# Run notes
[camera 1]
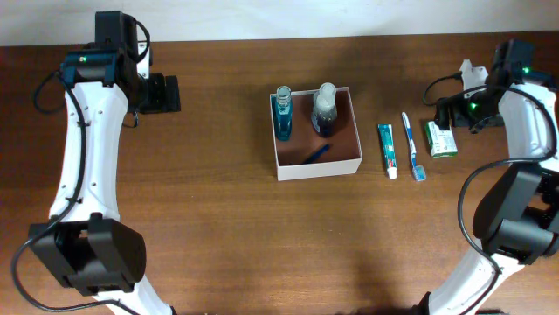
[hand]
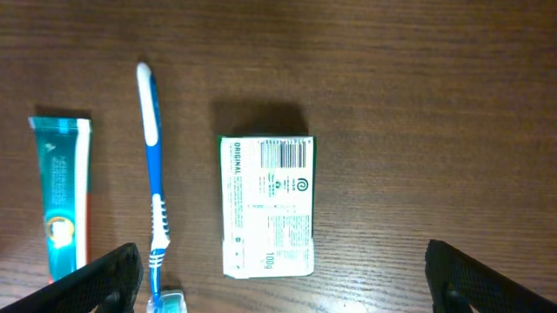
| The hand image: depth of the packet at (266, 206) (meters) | 0.165 |
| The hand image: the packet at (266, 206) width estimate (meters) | 0.053 |
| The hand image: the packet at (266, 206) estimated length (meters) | 0.085 |
